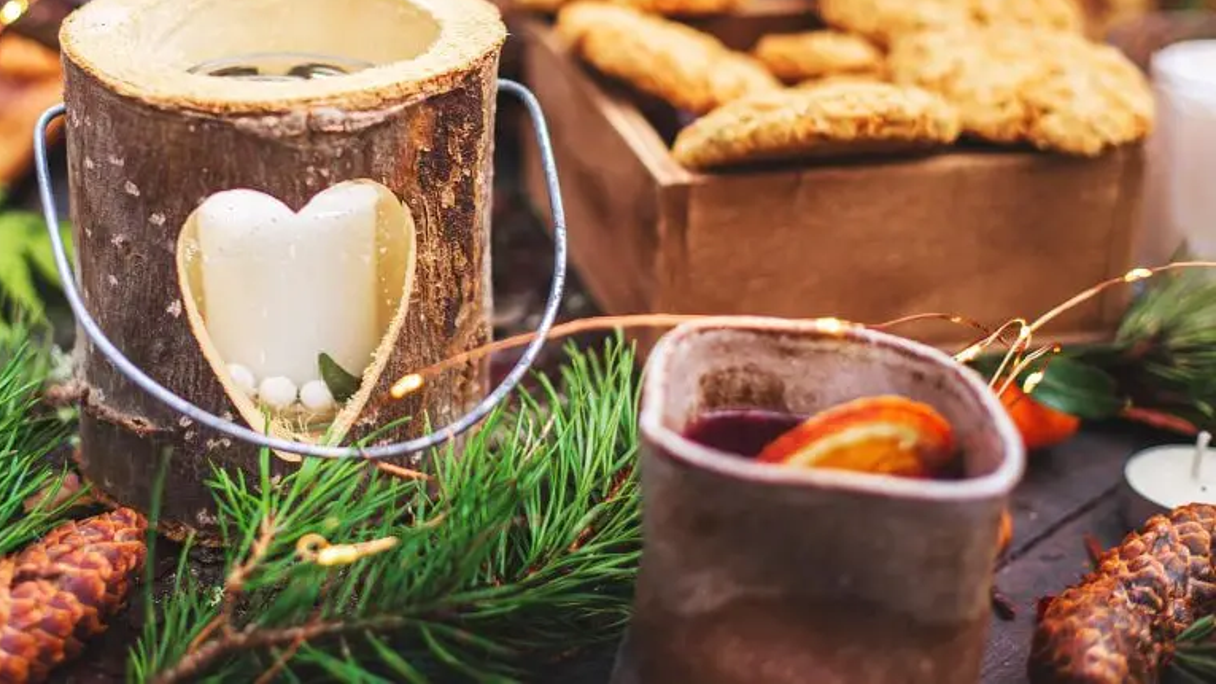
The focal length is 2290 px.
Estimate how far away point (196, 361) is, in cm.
56.5
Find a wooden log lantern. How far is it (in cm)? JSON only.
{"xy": [277, 210], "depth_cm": 56.5}
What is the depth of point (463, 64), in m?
0.554
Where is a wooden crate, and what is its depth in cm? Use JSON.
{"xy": [827, 217], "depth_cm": 63.7}
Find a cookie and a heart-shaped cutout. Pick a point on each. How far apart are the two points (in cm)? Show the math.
Cookie: at (817, 126), depth ≈ 61.4 cm
Heart-shaped cutout: at (299, 301), depth ≈ 57.0 cm
Difference across the image ≈ 14.4 cm
Depth difference = 61.4 - 57.0 = 4.4 cm
Distance = sqrt(difference across the image^2 + depth difference^2) = sqrt(14.4^2 + 4.4^2) = 15.1 cm
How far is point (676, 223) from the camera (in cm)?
63.0
